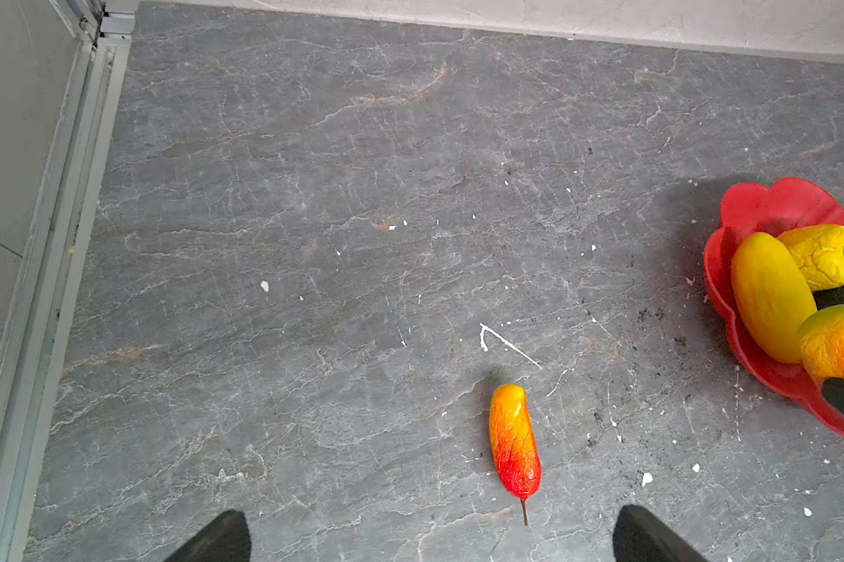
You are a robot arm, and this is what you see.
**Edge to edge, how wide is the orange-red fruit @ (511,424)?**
3.4 centimeters

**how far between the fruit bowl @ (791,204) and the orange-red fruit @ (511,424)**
41.5 centimeters

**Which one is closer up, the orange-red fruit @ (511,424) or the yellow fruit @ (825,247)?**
the orange-red fruit

